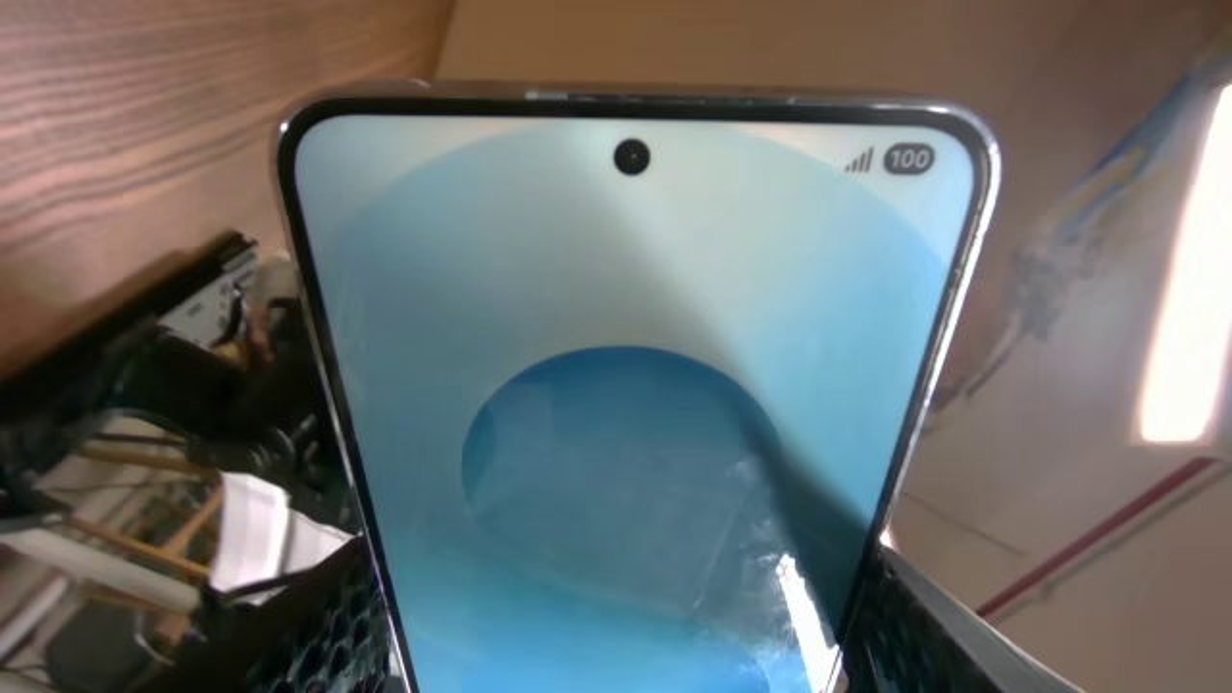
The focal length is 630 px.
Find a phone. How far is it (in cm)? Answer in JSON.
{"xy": [636, 282], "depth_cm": 6.9}
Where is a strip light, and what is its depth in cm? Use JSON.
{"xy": [1182, 384], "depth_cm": 155.2}
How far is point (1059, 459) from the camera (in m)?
2.209
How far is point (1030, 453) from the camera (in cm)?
229.6
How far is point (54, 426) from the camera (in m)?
0.382
